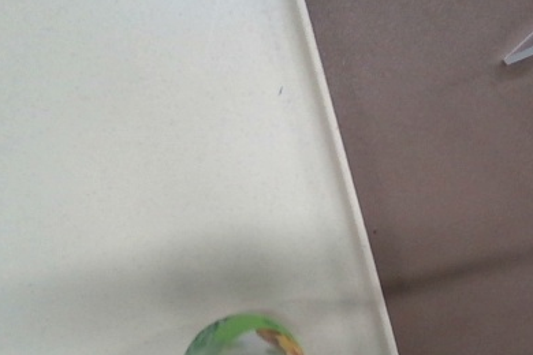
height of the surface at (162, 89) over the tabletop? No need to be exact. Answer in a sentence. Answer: Measured up from the tabletop, the surface at (162, 89) is at 0 centimeters.
